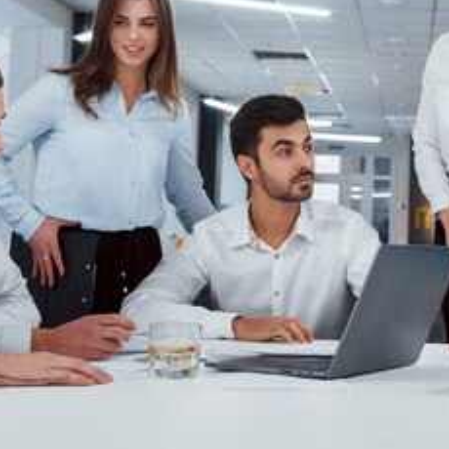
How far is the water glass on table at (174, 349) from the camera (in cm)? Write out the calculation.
Edges: (173, 321), (173, 378)
Actual span ≈ 8.9 cm
Span in pixels = 378 - 321 = 57 px
Focal length ≈ 1050 px
Distance = focal length · actual span / span in pixels = 1050 · 8.9 / 57 = 163.9 cm
